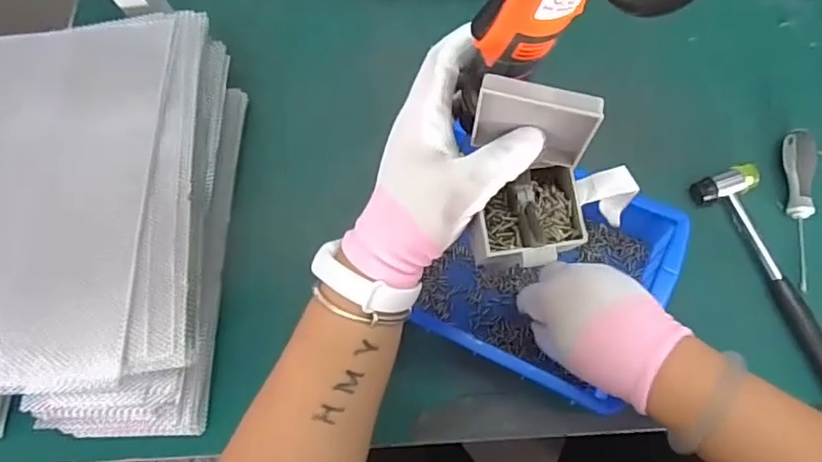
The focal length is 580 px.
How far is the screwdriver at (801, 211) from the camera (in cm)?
54.6
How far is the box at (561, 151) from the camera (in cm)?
31.4
